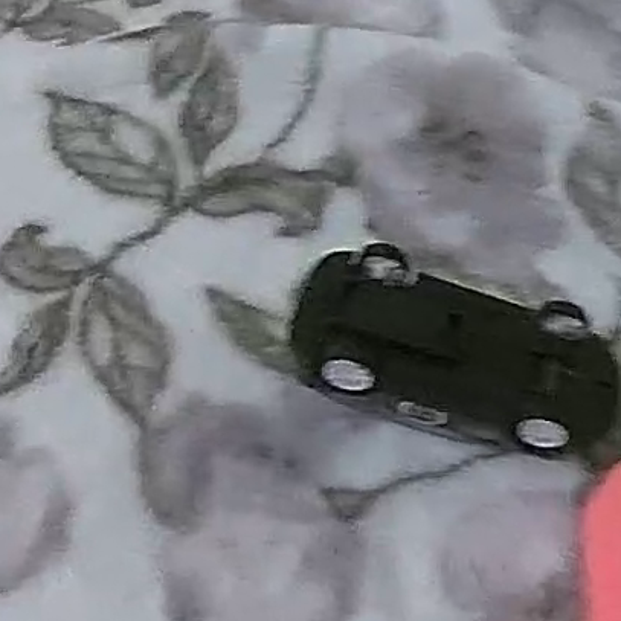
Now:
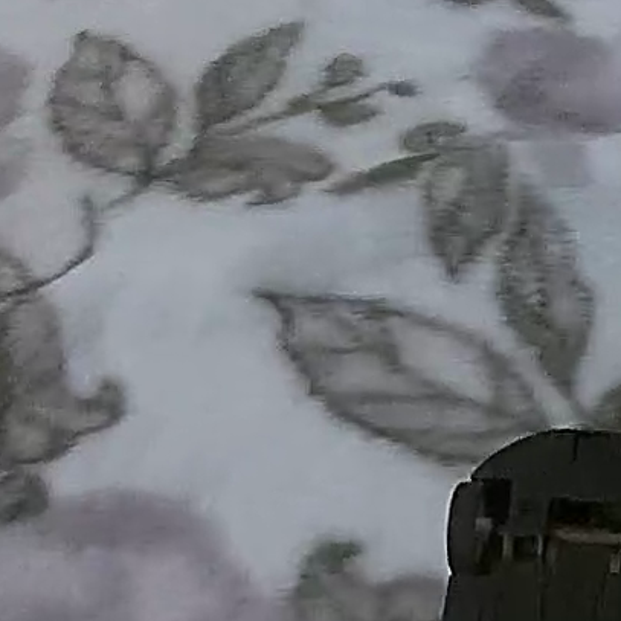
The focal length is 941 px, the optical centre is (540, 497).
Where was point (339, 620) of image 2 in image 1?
[20, 263]
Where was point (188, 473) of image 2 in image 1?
out of view
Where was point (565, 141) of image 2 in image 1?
[261, 26]
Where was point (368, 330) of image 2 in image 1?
[99, 120]
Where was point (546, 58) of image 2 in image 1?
out of view
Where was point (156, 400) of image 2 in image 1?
out of view
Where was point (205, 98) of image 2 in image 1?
out of view
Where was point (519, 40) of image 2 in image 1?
out of view
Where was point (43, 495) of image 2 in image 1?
out of view
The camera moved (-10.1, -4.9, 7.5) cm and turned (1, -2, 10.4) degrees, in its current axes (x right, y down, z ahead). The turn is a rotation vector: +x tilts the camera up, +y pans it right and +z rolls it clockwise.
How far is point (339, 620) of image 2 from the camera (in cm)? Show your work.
Same point in image 1: (20, 263)
Lens distortion: too large to triangulate
Depth ≈ 13.2 cm
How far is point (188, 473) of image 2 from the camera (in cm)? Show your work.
Same point in image 1: out of view, so can't triangulate
Depth ≈ 13.7 cm
